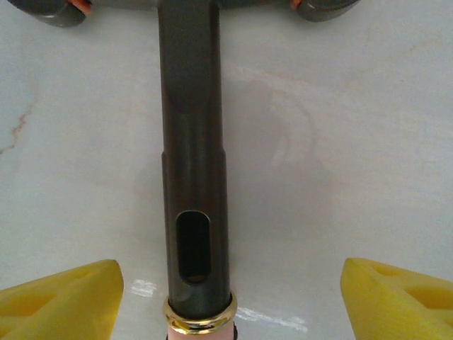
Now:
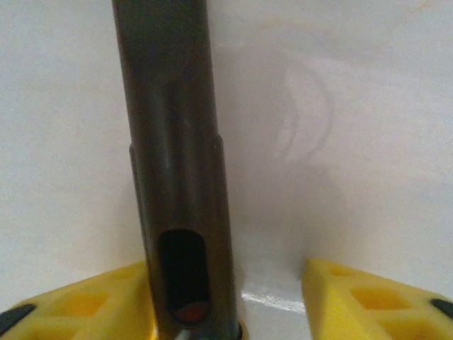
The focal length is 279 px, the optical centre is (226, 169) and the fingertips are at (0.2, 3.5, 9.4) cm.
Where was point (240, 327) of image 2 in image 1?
[231, 295]
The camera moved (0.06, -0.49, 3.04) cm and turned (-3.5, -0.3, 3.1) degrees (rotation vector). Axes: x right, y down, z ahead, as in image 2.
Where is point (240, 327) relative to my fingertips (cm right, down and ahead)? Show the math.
Match in image 1: (231, 295)
Lens distortion: small
Without the rotation = (231, 295) rotated by (3.5, 0.3, -3.1) degrees = (239, 275)
Parallax in y = 275 - 327 = -52 px
Pixels from centre = 275 - 169 = 106 px
Depth = (focal length * move down - pixels from centre * move ahead) / parallax = (279 * (-0.49) - 106 * 3.04) / (-52) = (-136.71 - 322.24) / (-52) = -458.95 / (-52) = 8.8 cm
Right of the camera = (x - centre x) * depth / focal length = (240 - 226) * 8.8 / 279 = 0.4 cm
Down from the camera = (y - centre y) * depth / focal length = (327 - 169) * 8.8 / 279 = 5.0 cm
From the fingertips = (right, down, depth) - fingertips = (0.4, 5.0, 8.8) - (0.2, 3.5, 9.4) = (0.2, 1.5, -0.6) cm
Would closing now pinch that exact spot? maybe
